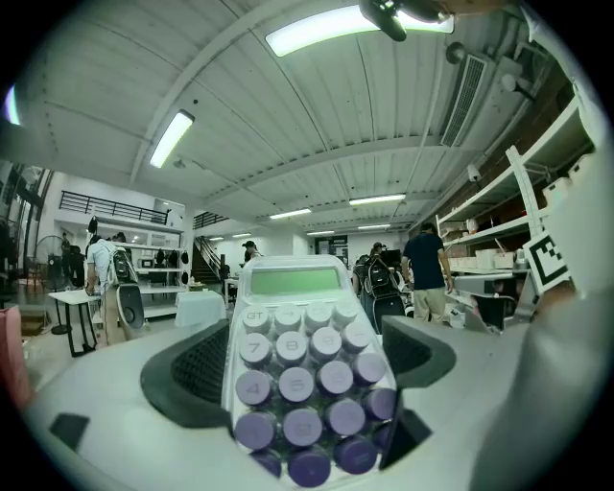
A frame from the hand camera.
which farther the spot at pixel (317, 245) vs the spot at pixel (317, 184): the spot at pixel (317, 245)
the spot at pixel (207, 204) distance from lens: 339 centimetres
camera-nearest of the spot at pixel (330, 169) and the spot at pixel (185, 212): the spot at pixel (330, 169)
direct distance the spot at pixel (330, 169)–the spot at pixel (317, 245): 323 centimetres
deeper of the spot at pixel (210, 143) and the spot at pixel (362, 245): the spot at pixel (362, 245)
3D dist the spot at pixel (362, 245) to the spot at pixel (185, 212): 543 centimetres
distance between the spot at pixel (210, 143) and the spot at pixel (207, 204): 214 centimetres
